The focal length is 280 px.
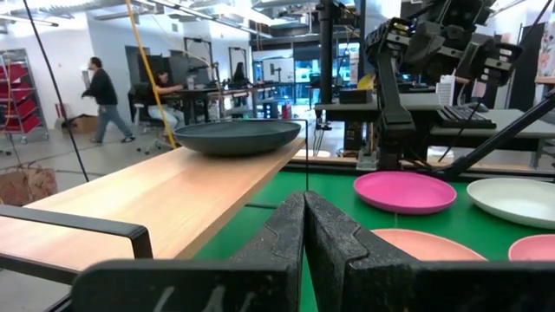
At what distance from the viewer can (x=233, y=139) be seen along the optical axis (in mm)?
365

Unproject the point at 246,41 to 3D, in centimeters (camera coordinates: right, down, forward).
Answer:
(-62.2, -220.5, 525.3)

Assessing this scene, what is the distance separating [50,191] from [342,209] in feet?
9.692

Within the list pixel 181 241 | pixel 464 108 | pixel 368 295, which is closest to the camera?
pixel 368 295

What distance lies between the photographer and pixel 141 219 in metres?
0.255

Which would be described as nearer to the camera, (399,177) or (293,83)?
(399,177)

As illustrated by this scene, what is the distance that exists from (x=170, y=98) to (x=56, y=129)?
3242mm

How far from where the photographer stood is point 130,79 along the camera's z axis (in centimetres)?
562.7

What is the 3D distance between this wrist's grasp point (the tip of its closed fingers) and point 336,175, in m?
0.641

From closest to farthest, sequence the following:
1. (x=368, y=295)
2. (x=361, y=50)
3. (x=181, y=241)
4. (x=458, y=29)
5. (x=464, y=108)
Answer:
1. (x=368, y=295)
2. (x=181, y=241)
3. (x=458, y=29)
4. (x=361, y=50)
5. (x=464, y=108)

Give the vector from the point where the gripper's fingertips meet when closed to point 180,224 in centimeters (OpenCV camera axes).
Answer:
(-9.6, 3.8, 13.3)

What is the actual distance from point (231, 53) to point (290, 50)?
1.117 m

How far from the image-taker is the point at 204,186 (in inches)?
12.63

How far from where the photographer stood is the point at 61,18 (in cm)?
505.8

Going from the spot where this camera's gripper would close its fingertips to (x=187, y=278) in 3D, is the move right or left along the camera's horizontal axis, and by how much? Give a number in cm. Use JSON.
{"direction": "left", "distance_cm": 2.2}

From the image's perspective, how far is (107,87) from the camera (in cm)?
450.7

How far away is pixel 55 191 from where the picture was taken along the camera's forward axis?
2.566 m

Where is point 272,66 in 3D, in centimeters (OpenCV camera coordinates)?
(-12.6, -162.3, 493.2)

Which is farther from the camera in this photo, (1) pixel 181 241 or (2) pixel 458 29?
(2) pixel 458 29

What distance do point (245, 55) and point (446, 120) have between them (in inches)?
187.20

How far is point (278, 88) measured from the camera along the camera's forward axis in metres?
4.952

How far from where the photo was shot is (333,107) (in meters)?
1.119

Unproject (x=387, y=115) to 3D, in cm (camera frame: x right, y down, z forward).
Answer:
(26.6, -10.6, 69.5)

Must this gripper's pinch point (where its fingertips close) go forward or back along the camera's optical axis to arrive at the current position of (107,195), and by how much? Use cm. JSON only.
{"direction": "forward", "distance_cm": 20.2}

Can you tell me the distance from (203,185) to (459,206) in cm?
48.2

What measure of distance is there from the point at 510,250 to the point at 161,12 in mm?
5919

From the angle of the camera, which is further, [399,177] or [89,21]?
[89,21]
